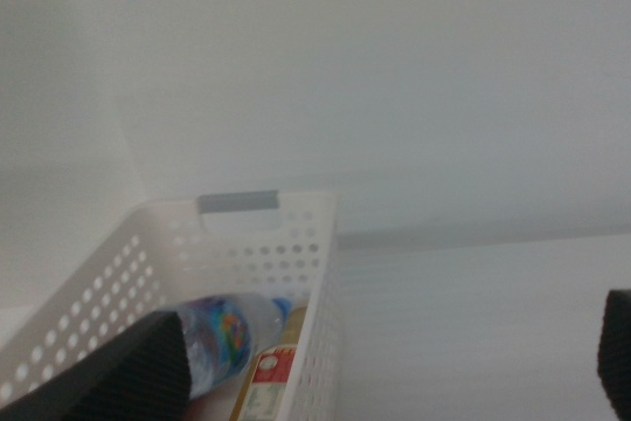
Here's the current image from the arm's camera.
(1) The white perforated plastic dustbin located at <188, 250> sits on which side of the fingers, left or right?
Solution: left
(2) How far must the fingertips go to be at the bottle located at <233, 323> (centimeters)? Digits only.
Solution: 29
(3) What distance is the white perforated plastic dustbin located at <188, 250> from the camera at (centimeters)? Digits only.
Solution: 49
